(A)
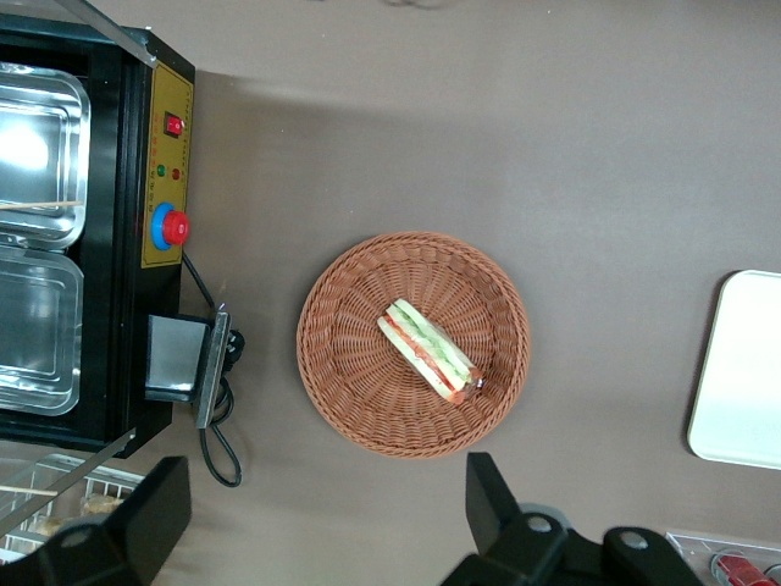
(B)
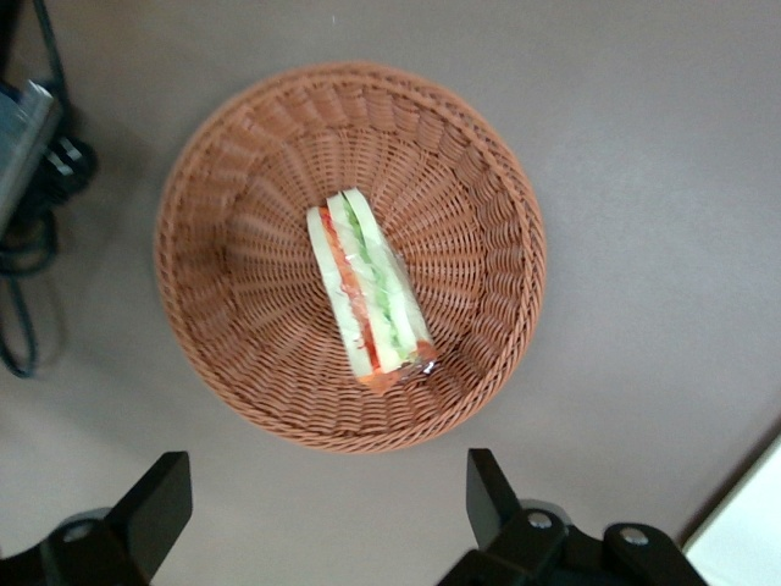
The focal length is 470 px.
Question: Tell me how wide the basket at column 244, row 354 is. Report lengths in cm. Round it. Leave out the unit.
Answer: 29

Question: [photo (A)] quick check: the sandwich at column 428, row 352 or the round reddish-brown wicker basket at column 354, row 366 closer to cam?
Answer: sandwich

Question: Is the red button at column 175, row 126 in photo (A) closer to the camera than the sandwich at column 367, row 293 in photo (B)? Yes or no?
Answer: No

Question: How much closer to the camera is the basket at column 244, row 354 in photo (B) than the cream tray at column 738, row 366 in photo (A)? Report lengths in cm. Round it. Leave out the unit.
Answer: 22

